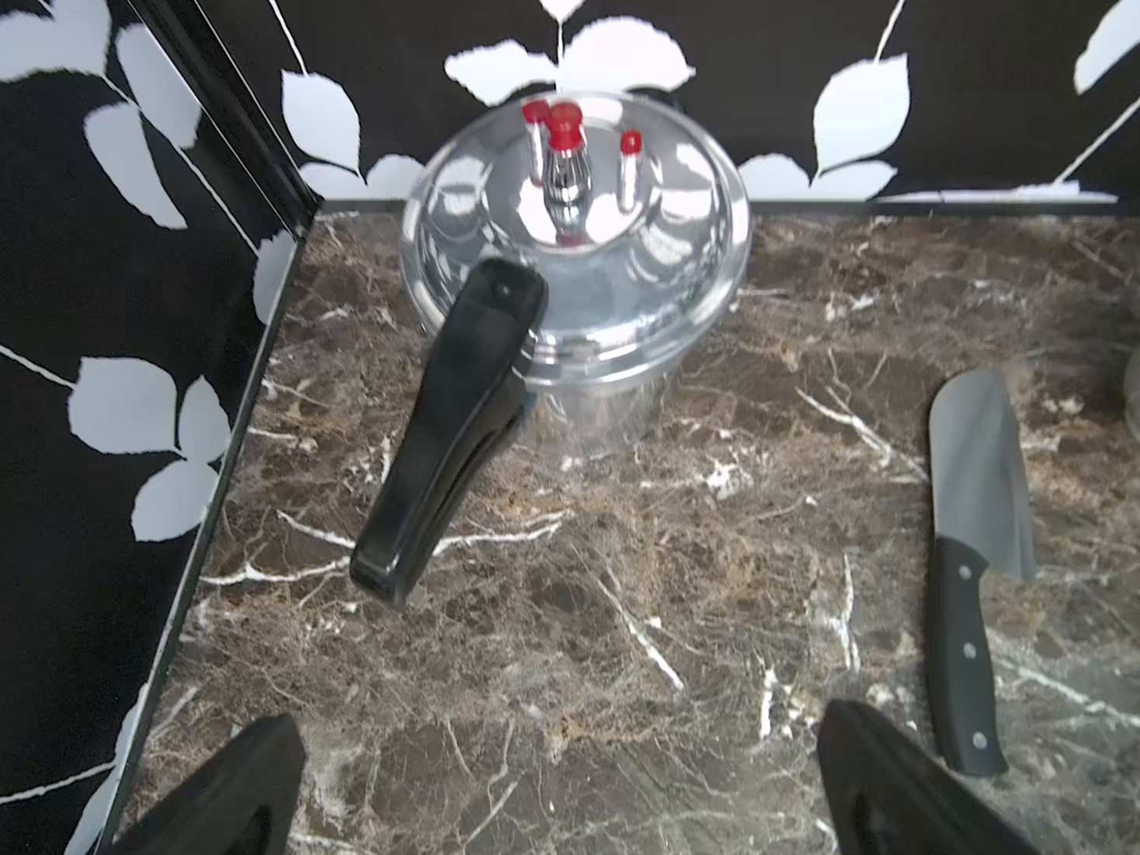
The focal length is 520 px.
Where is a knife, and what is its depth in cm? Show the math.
Position in the image: (983, 516)
Edge pixels: (979, 775), (983, 369)
Apparent size = sqrt((983 - 979)^2 + (775 - 369)^2) = 406 px
Physical size ≈ 27.2 cm
Depth = focal length * physical size / apparent size = 520 * 27.2 / 406 = 34.8 cm
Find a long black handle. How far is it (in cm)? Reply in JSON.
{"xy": [962, 682], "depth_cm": 31.5}
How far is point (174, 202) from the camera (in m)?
0.42
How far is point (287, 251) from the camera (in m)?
0.55
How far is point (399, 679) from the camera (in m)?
0.36
